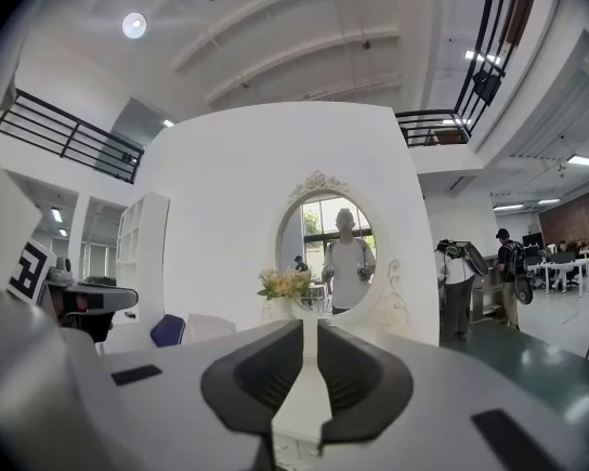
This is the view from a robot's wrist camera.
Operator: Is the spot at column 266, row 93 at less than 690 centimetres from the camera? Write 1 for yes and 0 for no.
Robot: 1
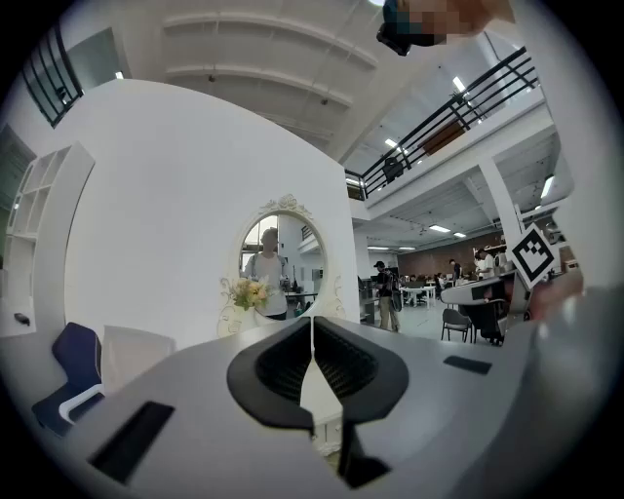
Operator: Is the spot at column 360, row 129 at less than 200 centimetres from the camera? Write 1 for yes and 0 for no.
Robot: 0
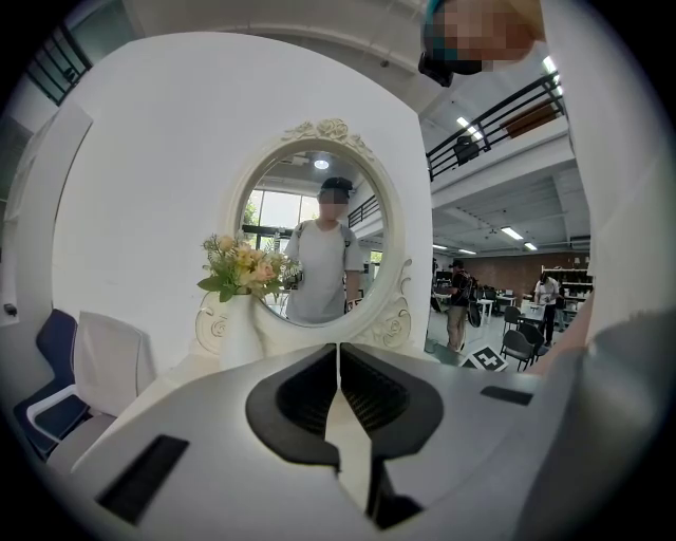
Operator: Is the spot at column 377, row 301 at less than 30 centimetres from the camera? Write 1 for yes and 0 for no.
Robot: 0
